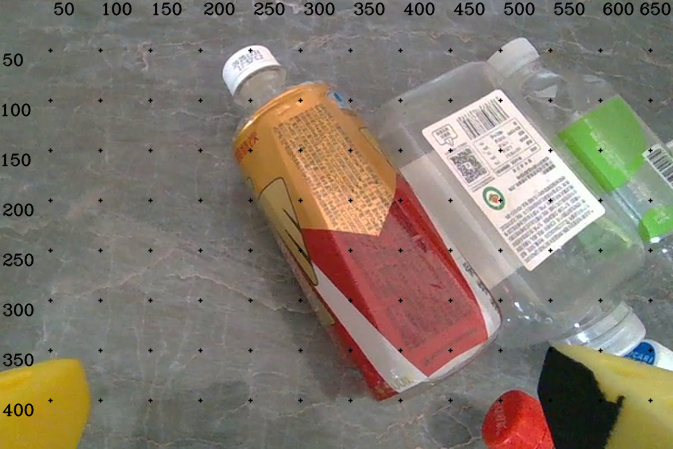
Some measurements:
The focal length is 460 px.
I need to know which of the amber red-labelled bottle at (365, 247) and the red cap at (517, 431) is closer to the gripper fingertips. The amber red-labelled bottle
